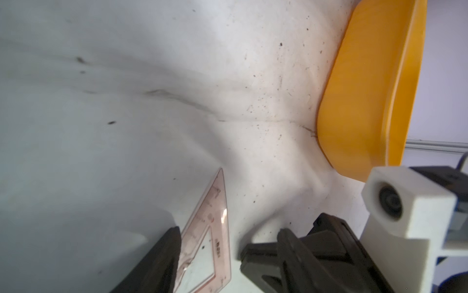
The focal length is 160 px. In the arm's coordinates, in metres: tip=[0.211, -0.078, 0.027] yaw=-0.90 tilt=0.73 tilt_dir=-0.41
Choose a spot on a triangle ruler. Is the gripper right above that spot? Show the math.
Triangle ruler: at (207, 243)
Spot straight below the gripper: (215, 223)
Error right in the image ≈ -0.006 m
Error up in the image ≈ -0.011 m
Image right, in the arm's axes = (cos(yaw), sin(yaw)) = (cos(-0.90), sin(-0.90)) = (0.622, -0.783)
Image up, in the arm's axes = (-sin(yaw), cos(yaw)) = (0.783, 0.622)
Move = error right · image right + error up · image up = -0.006 · (0.622, -0.783) + (-0.011) · (0.783, 0.622) = (-0.012, -0.002) m
New position = tip + move = (0.211, -0.078) + (-0.012, -0.002) = (0.199, -0.080) m
Length of the move = √((-0.012)² + (-0.002)²) = 0.012 m
Lined up (within 0.02 m)? 0.012 < 0.02, so yes
